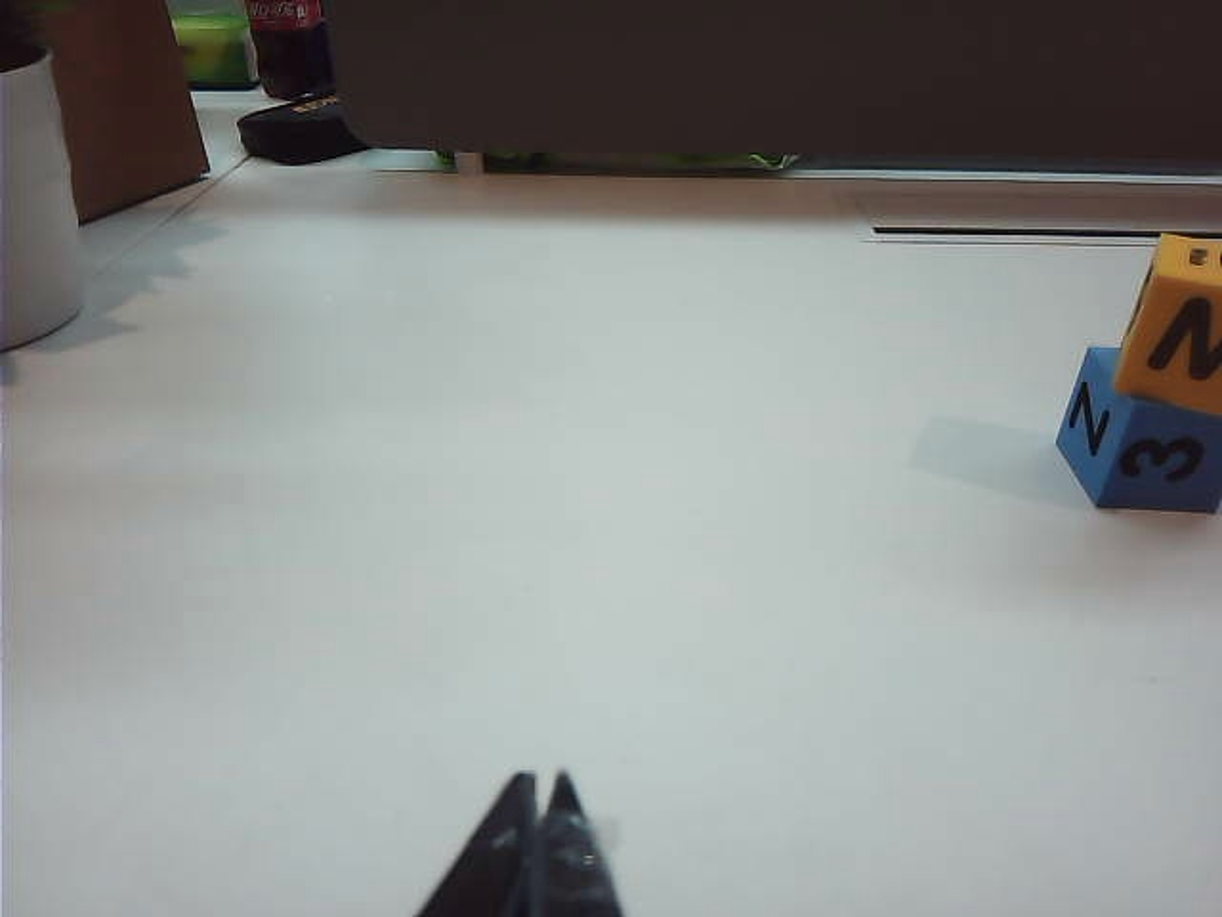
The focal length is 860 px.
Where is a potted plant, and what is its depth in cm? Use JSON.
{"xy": [41, 247], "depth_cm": 45.4}
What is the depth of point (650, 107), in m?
0.70
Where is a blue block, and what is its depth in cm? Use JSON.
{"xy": [1138, 453], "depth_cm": 34.9}
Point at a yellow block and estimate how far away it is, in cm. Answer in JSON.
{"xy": [1169, 363], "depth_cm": 33.0}
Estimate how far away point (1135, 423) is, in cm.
34.2
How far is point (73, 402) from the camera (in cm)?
42.3
